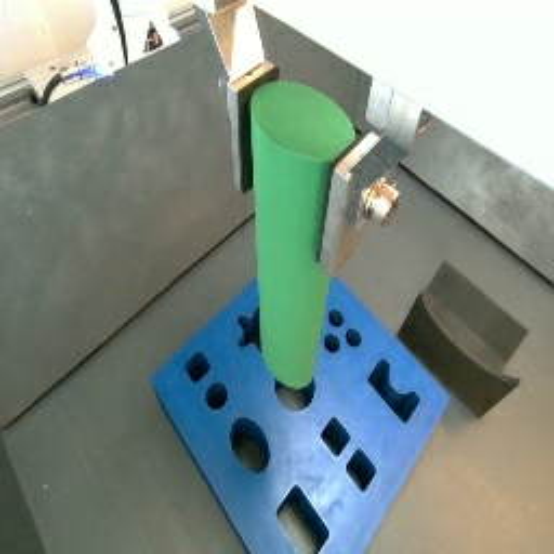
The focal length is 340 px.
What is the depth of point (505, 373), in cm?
43.4
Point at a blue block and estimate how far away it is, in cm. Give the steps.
Pixel: (336, 464)
Edges: (219, 498), (392, 338)
Size in the image = √((392 - 219)² + (498 - 338)²) = 236 px
Physical size ≈ 22.8 cm
Distance = focal length · physical size / size in the image = 340 · 22.8 / 236 = 32.8 cm
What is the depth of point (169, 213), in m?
0.456
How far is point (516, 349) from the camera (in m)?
0.426
